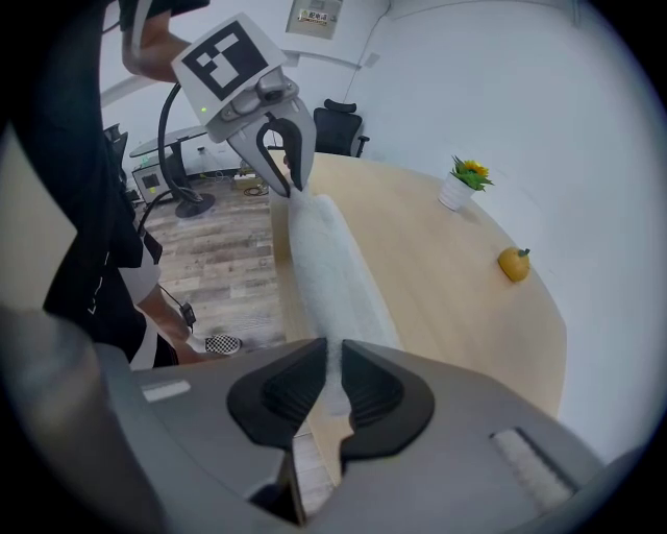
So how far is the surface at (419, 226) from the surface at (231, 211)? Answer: 61.6 in
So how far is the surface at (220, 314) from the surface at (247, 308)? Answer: 6.4 in
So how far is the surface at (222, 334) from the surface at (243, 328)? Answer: 4.8 in
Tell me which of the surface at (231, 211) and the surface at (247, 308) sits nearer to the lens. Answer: the surface at (247, 308)
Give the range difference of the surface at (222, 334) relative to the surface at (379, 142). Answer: -21.9 in
